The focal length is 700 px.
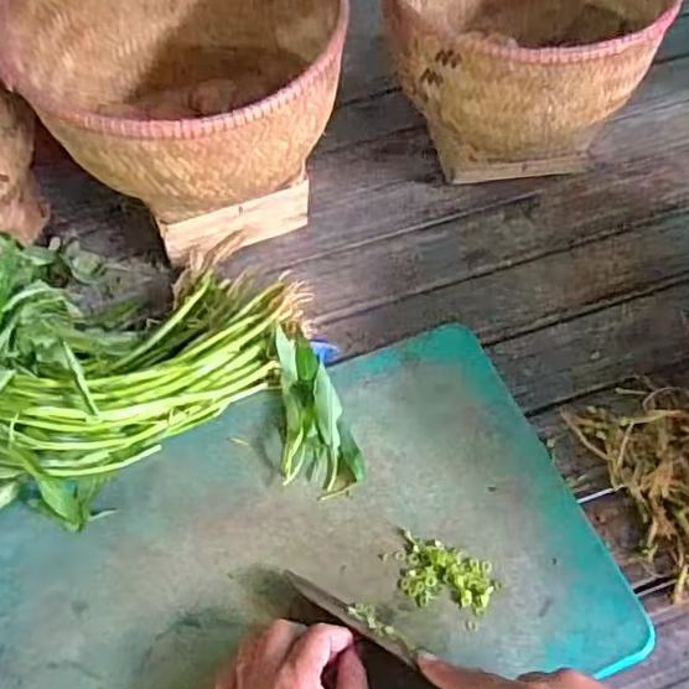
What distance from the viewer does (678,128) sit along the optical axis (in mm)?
745

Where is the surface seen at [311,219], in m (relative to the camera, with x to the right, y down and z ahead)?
(-0.032, -0.126, 0.724)

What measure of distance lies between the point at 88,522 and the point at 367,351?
258mm

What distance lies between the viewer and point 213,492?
0.54 m

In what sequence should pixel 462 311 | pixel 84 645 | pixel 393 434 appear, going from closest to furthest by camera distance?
pixel 84 645 < pixel 393 434 < pixel 462 311

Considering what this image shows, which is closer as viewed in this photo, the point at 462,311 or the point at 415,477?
the point at 415,477

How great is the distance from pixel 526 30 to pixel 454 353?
1.390 ft

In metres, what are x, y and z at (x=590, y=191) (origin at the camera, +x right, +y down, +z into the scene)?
(0.252, -0.156, 0.708)

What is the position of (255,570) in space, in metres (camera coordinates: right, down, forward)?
(-0.062, 0.161, 0.498)

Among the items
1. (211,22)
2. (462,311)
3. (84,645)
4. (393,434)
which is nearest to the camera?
(84,645)

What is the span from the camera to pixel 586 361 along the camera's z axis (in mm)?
583

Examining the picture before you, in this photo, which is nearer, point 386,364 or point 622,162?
point 386,364

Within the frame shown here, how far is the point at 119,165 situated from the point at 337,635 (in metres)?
0.37

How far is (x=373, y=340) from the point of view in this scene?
0.62 meters

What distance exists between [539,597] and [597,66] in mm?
412

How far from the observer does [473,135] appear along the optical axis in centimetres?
65.5

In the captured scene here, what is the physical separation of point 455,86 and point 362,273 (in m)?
0.18

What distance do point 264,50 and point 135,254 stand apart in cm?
23.7

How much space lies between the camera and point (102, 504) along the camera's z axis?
0.54 meters

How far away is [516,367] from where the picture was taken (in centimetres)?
58.9

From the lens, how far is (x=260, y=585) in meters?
0.49

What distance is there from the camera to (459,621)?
457mm

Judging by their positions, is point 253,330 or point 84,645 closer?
point 84,645
